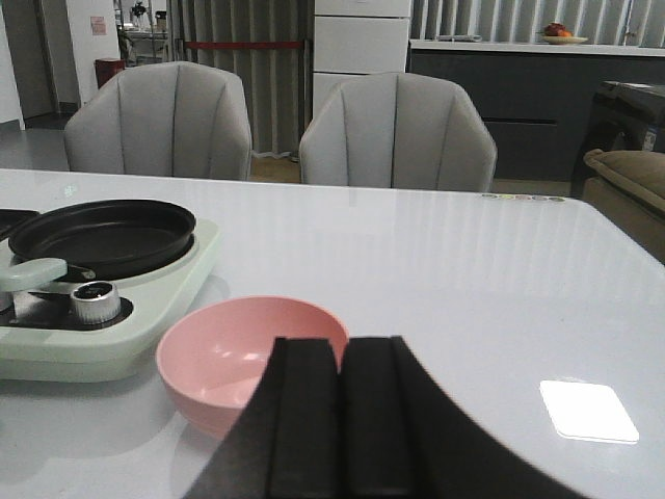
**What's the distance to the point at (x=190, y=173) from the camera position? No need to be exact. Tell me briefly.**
The distance from the camera to the point at (x=190, y=173) is 139 cm.

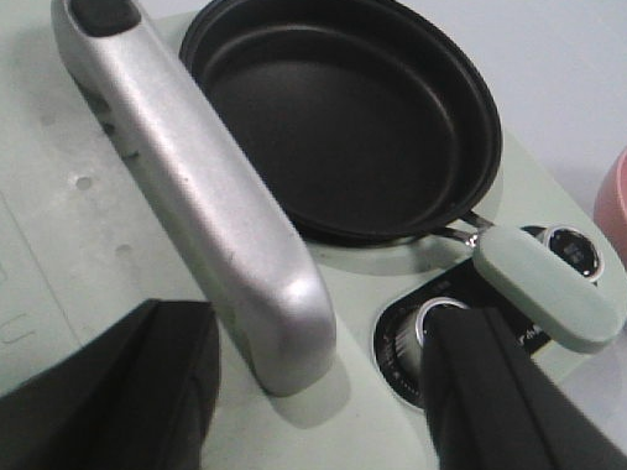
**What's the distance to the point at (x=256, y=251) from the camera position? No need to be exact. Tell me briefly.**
The distance from the camera to the point at (x=256, y=251) is 15 cm.

